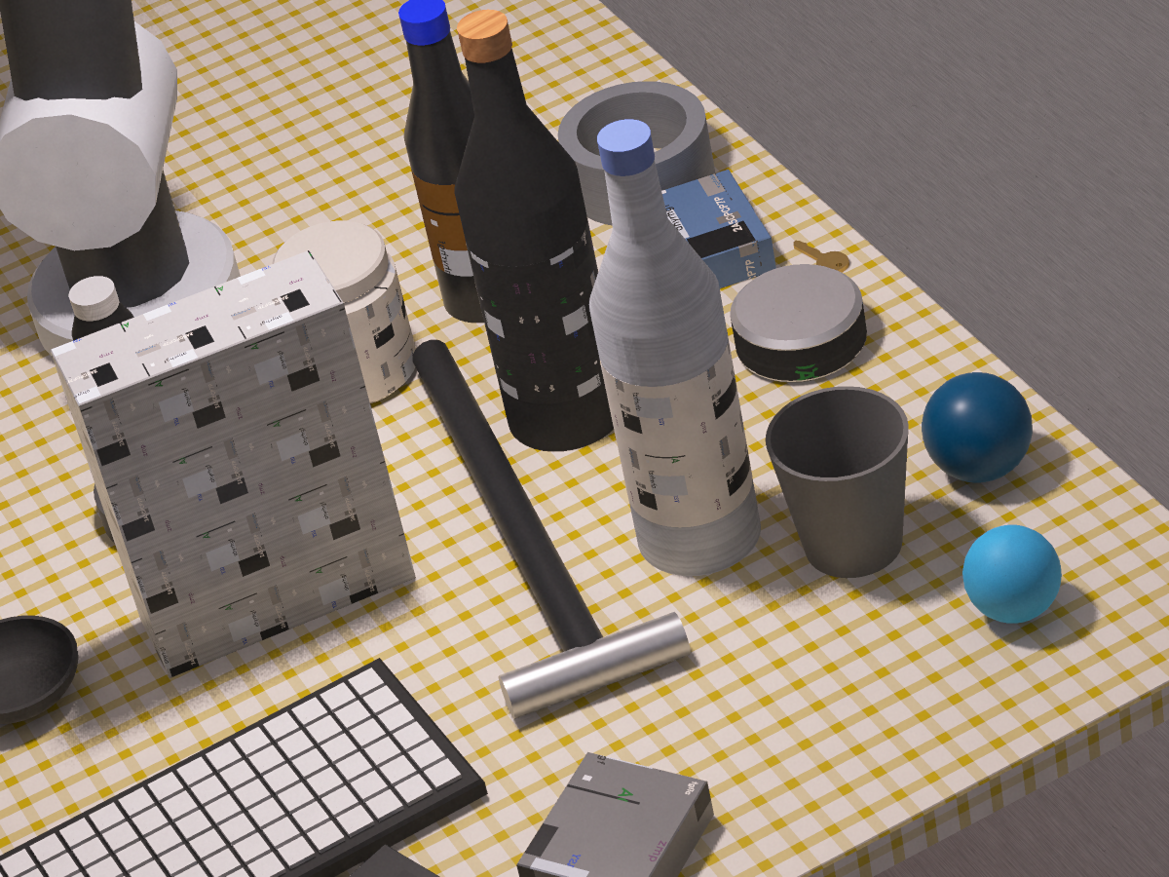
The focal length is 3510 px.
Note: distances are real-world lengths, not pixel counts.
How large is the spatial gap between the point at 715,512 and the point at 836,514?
0.08 metres

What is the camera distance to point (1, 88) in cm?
264.6

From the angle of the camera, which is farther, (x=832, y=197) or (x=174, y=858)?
(x=832, y=197)

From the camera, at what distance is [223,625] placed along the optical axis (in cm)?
211.3

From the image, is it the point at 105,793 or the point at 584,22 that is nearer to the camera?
the point at 105,793

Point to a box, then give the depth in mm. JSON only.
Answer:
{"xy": [237, 461], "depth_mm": 2047}

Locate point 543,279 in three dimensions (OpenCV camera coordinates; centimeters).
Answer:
(-2.5, -9.7, 213.3)

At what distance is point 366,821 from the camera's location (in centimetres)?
197.9

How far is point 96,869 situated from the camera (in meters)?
1.99

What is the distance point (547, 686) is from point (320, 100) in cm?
68.1

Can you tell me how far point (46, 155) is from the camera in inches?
88.53

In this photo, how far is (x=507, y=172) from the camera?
6.868 ft

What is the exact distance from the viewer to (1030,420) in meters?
2.11

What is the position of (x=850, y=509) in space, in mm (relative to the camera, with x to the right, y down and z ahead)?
(155, 41, 2043)

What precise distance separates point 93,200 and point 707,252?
40.1 centimetres

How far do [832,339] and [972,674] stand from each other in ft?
0.95

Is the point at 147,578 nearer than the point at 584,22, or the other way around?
the point at 147,578

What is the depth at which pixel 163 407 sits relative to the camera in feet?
6.58
